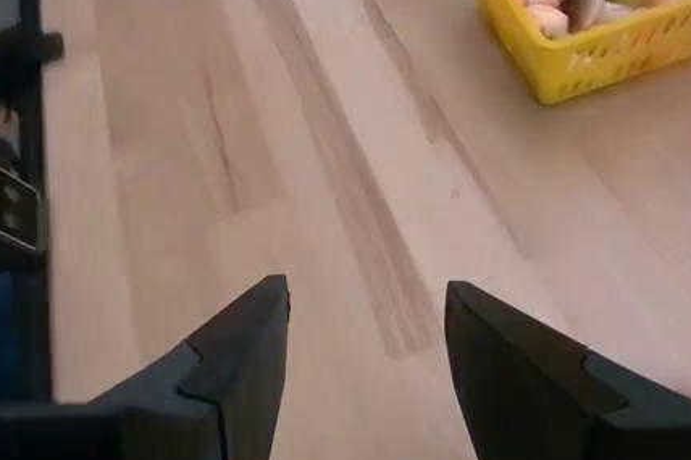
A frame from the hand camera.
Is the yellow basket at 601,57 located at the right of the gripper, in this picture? yes
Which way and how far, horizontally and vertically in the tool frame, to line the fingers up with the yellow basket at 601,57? 0.112 meters right; 0.038 meters up
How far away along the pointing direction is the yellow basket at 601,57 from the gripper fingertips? 0.143 meters
